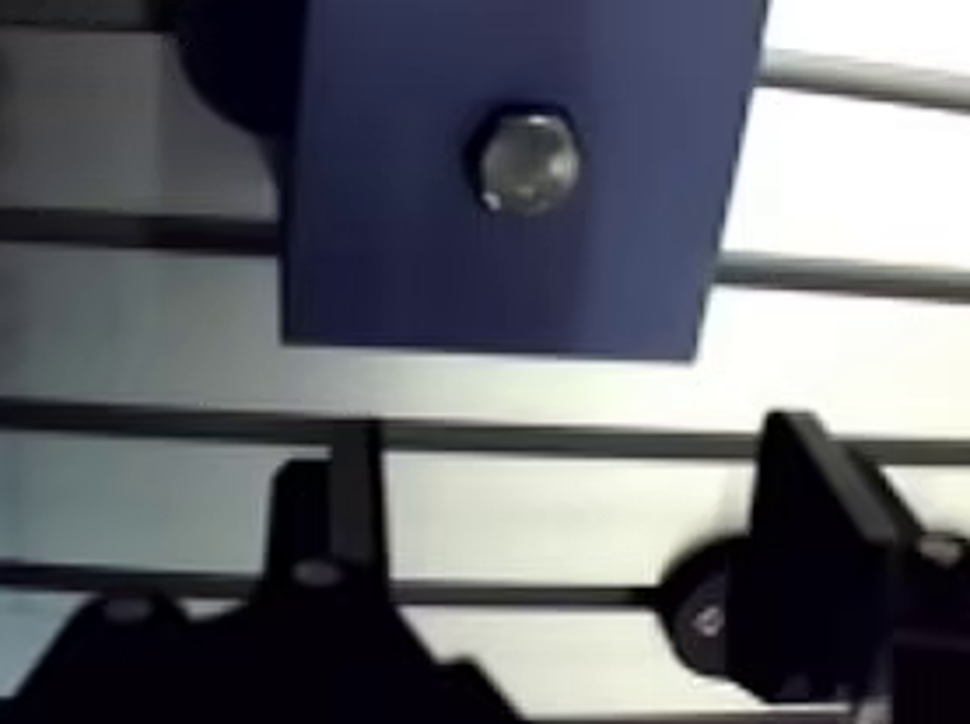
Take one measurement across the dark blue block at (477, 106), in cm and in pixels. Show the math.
True span ≈ 7.4 cm
Edge pixels: (291, 97), (742, 119)
Span in the image = sqrt((742 - 291)^2 + (119 - 97)^2) = 452 px
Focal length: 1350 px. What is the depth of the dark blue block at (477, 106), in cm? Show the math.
Depth = focal length * true span / span in the image = 1350 * 7.4 / 452 = 22.1 cm
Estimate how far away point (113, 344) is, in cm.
30.8
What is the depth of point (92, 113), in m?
0.281
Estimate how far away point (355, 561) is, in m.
0.136
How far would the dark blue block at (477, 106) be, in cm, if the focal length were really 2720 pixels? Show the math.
Depth = focal length * true span / span in the image = 2720 * 7.4 / 452 = 44.5 cm
